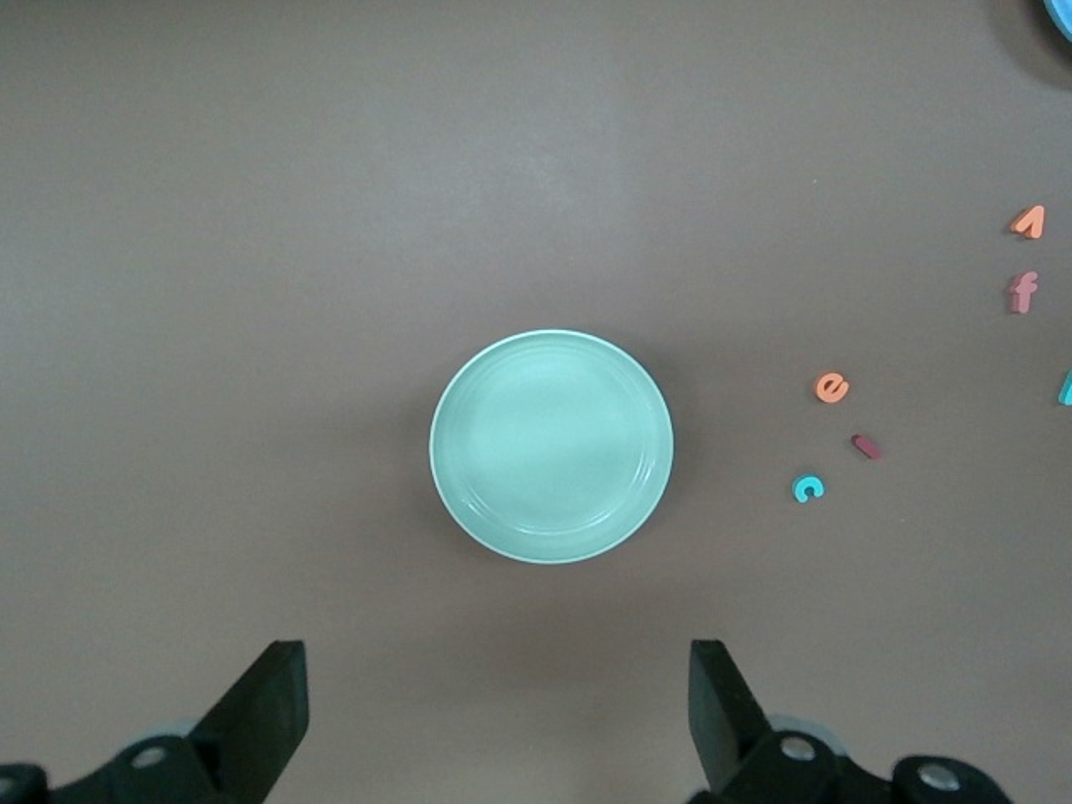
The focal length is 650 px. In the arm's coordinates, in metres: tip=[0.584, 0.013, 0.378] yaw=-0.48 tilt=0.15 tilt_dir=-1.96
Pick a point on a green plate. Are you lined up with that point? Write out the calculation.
Green plate: at (553, 434)
Where the gripper would land: (521, 374)
Offset right in the picture ≈ 0.026 m
Offset up in the picture ≈ -0.052 m
Picture right, in the arm's axes = (cos(yaw), sin(yaw)) = (cos(-0.48), sin(-0.48)) = (0.887, -0.462)
Picture up, in the arm's axes = (-sin(yaw), cos(yaw)) = (0.462, 0.887)
Move = offset right × picture right + offset up × picture up = 0.026 × (0.887, -0.462) + (-0.052) × (0.462, 0.887) = (-0.001, -0.058) m
New position = tip + move = (0.584, 0.013) + (-0.001, -0.058) = (0.583, -0.045) m
Length of the move = √((-0.001)² + (-0.058)²) = 0.058 m
Lined up (within 0.02 m)? 0.058 ≥ 0.02, so no
